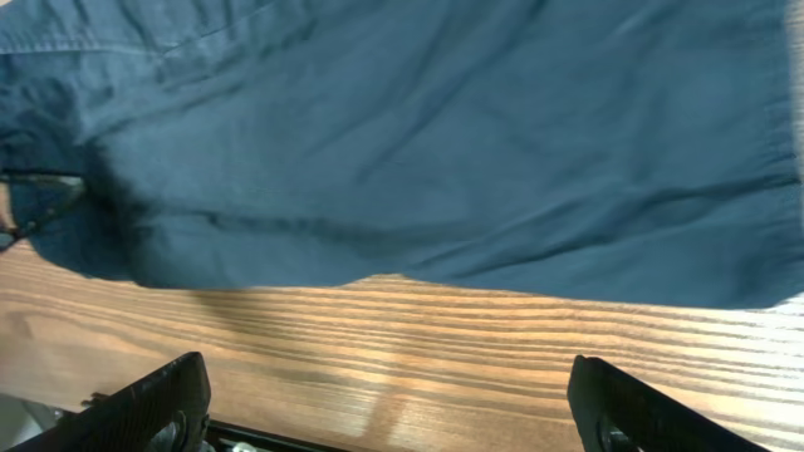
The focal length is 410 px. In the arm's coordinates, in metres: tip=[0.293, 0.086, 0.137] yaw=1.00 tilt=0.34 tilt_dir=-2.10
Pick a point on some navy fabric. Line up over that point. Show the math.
Navy fabric: pixel (518, 145)
Where the gripper would land: (490, 179)
Offset right in the image ≈ 0.012 m
Offset up in the image ≈ 0.020 m
Image right, in the arm's axes = (cos(yaw), sin(yaw)) = (cos(1.00), sin(1.00)) = (0.540, 0.841)
Image up, in the arm's axes = (-sin(yaw), cos(yaw)) = (-0.841, 0.540)
Move = offset right * image right + offset up * image up = 0.012 * (0.540, 0.841) + 0.020 * (-0.841, 0.540) = (-0.010, 0.021) m
Goal = tip + move = (0.293, 0.086) + (-0.010, 0.021) = (0.283, 0.107) m
Length of the move = sqrt((-0.010)^2 + 0.021^2) = 0.023 m
Lined up before the move (within 0.02 m)? 0.023 >= 0.02, so no
